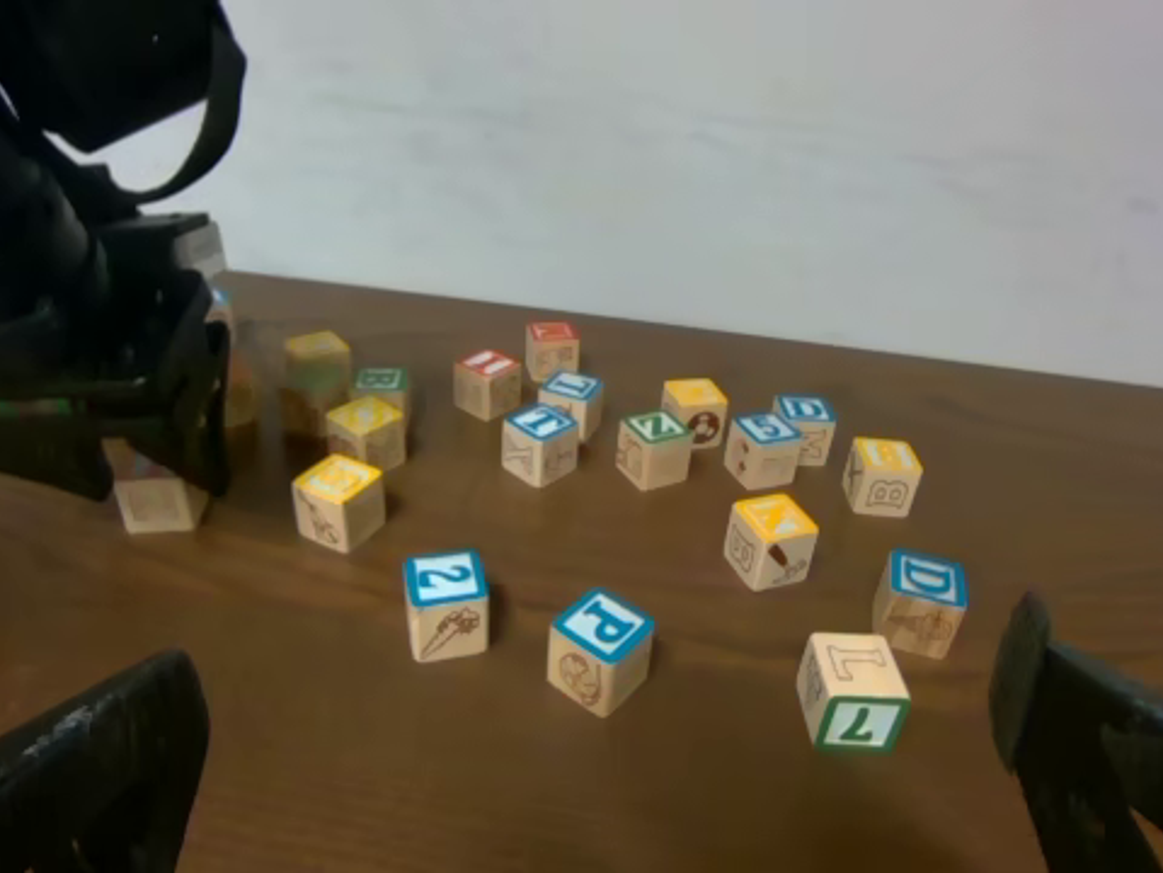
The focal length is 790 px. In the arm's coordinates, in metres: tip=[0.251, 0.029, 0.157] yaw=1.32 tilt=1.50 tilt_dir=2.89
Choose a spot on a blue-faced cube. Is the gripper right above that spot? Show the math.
Blue-faced cube: pixel (764, 437)
Going straight down, the gripper lands: below the image
Error right in the image ~ 0.096 m
Error up in the image ~ 0.305 m
Image right, in the arm's axes = (cos(yaw), sin(yaw)) = (cos(1.32), sin(1.32)) = (0.248, 0.969)
Image up, in the arm's axes = (-sin(yaw), cos(yaw)) = (-0.969, 0.248)
Move = error right * image right + error up * image up = 0.096 * (0.248, 0.969) + 0.305 * (-0.969, 0.248) = (-0.272, 0.169) m
Goal = tip + move = (0.251, 0.029) + (-0.272, 0.169) = (-0.021, 0.198) m
Length of the move = sqrt((-0.272)**2 + 0.169**2) = 0.320 m
Lined up (within 0.02 m)? 0.320 >= 0.02, so no
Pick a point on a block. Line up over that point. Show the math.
Block: pixel (604, 631)
Going straight down, the gripper lands: below the image
Error right in the image ~ 0.009 m
Error up in the image ~ 0.154 m
Image right, in the arm's axes = (cos(yaw), sin(yaw)) = (cos(1.32), sin(1.32)) = (0.248, 0.969)
Image up, in the arm's axes = (-sin(yaw), cos(yaw)) = (-0.969, 0.248)
Move = error right * image right + error up * image up = 0.009 * (0.248, 0.969) + 0.154 * (-0.969, 0.248) = (-0.147, 0.047) m
Goal = tip + move = (0.251, 0.029) + (-0.147, 0.047) = (0.104, 0.076) m
Length of the move = sqrt((-0.147)**2 + 0.047**2) = 0.154 m
Already lined up (within 0.02 m)? 0.154 >= 0.02, so no
